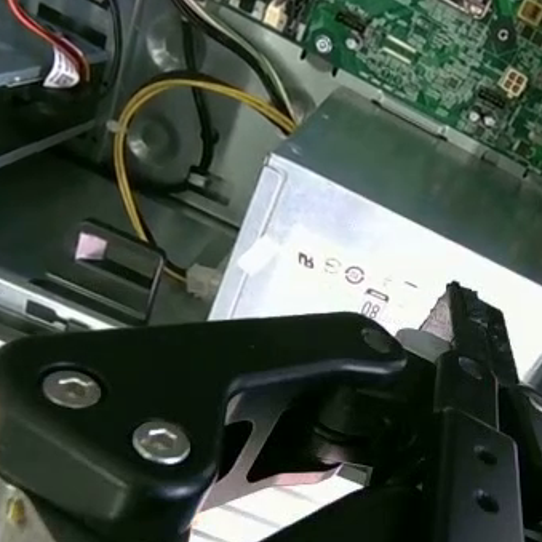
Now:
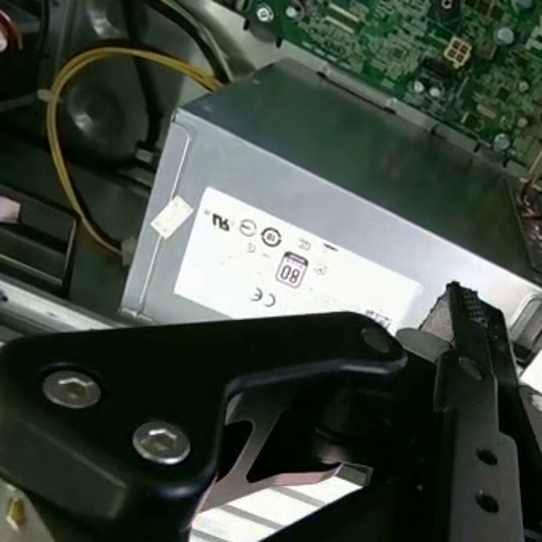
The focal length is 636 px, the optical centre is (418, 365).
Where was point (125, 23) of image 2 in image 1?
[183, 51]
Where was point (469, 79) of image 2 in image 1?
[522, 107]
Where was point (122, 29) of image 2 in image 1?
[180, 58]
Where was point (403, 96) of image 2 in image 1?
[456, 124]
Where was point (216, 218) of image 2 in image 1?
[302, 256]
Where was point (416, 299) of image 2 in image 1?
hidden
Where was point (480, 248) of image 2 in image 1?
out of view
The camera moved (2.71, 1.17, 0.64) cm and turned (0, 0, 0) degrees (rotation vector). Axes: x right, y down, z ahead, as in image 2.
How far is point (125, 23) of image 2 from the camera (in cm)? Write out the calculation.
In image 1: (183, 51)
Lens distortion: too large to triangulate
Depth ≈ 31.3 cm
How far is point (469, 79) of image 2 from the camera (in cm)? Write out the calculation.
In image 1: (522, 107)
Lens distortion: small
Corrected for the turn = (522, 107) rotated by (0, 0, 0) degrees = (522, 107)
Disparity in x = 522 − 469 = 53 px
Pixels from centre = 522 − 418 = 104 px
Depth = (focal length × move right − pixels from centre × move ahead) ÷ disparity = (636 × 2.71 − 104 × 0.64) ÷ 53 = (1723.56 − 66.56) ÷ 53 = 1657 ÷ 53 = 31.3 cm
